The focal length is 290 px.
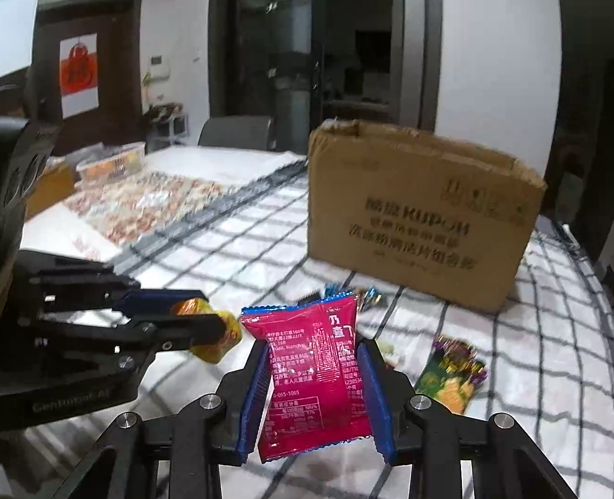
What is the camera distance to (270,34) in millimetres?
1507

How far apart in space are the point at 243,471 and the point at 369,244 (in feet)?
0.786

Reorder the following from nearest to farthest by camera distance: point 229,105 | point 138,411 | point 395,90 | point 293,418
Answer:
point 293,418 → point 138,411 → point 395,90 → point 229,105

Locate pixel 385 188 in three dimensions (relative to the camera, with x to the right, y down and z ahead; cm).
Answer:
(7.3, -5.8, 25.9)

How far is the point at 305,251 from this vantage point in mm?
368

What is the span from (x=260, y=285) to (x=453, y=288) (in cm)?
20.5

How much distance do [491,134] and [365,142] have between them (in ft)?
4.094

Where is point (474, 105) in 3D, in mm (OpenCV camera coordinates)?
(772, -690, 1066)

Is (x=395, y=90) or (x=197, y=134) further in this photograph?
(x=197, y=134)

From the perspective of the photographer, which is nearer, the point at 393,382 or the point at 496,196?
the point at 393,382

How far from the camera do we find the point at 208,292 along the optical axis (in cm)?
29.9

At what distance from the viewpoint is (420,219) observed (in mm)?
256

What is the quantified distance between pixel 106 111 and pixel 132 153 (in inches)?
62.82

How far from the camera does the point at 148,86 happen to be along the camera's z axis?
185.4cm

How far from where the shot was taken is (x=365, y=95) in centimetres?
335.9

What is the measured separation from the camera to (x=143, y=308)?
0.139 meters

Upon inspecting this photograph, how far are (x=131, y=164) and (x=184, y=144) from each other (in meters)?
1.434

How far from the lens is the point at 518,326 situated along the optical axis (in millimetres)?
245

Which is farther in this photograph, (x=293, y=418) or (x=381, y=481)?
(x=381, y=481)

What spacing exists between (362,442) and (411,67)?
1.653 metres

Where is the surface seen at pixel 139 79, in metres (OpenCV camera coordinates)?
(-1.359, -1.407, 1.767)

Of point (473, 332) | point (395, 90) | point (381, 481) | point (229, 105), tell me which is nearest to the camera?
point (381, 481)

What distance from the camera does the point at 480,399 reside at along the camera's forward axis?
17.9 cm
